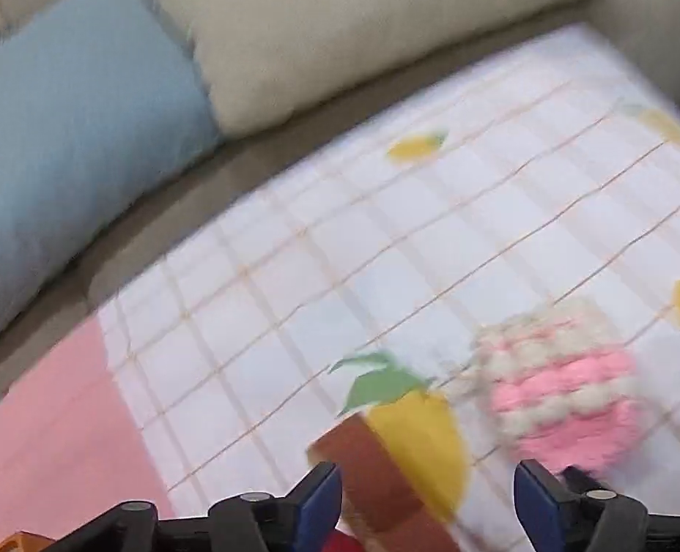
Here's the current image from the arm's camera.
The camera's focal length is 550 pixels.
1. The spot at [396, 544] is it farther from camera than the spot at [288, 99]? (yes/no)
No.
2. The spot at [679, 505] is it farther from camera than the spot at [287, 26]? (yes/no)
No.
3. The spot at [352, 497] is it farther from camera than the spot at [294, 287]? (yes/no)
No.
